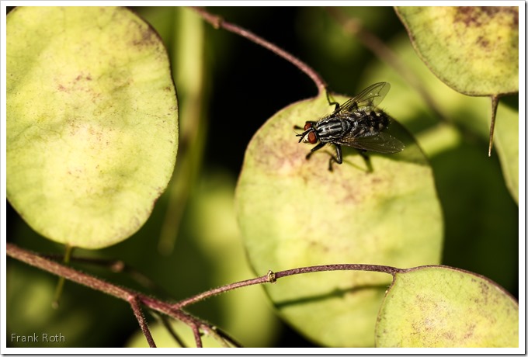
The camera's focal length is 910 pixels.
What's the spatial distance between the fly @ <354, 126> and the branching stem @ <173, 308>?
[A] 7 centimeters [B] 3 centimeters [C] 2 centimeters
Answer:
B
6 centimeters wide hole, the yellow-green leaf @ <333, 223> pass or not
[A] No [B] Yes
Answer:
B
